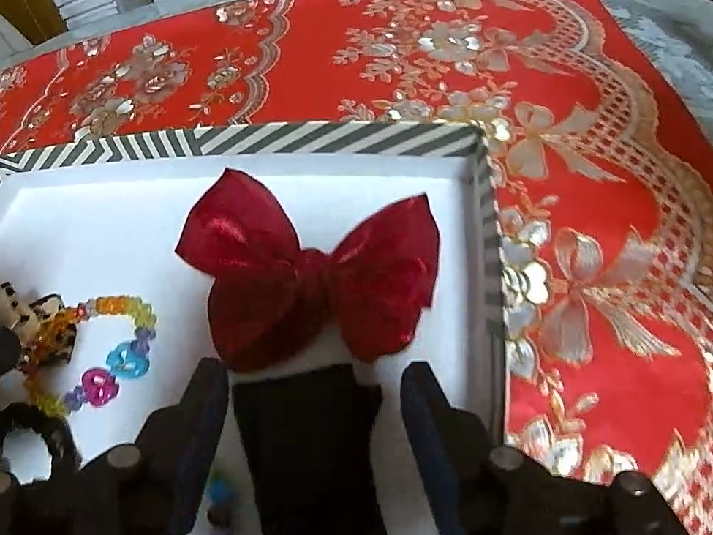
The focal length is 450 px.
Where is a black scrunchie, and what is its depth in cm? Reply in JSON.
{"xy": [14, 417], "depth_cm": 17.8}
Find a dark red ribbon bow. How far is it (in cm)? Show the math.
Position in the image: (275, 295)
Opposite edges: (190, 264), (432, 296)
Apparent size = sqrt((432 - 190)**2 + (296 - 264)**2) = 244 px
Real size ~ 10.3 cm
Distance from the camera = focal length * real size / apparent size = 450 * 10.3 / 244 = 19.0 cm
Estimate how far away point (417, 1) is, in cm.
34.1
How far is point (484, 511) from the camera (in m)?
0.068
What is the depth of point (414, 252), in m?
0.174
